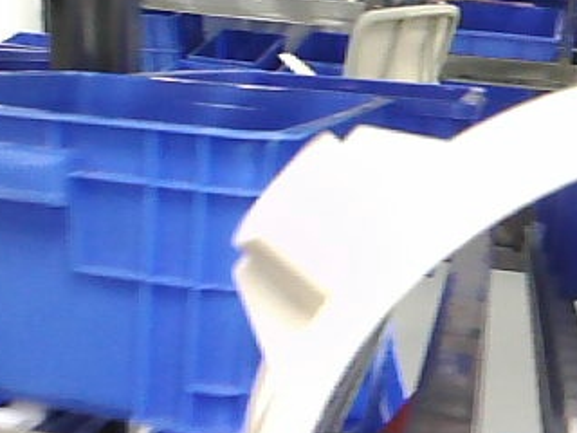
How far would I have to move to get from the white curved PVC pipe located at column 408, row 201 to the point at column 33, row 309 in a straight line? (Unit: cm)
roughly 40.4 centimeters

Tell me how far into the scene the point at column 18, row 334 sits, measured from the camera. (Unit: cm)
roughly 48.7 centimeters

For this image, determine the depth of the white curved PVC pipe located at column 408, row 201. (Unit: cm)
roughly 11.2 centimeters

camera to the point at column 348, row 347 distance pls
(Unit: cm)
roughly 10.6 centimeters

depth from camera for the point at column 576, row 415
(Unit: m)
roughly 0.544 meters

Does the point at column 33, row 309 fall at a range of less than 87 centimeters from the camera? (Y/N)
Y

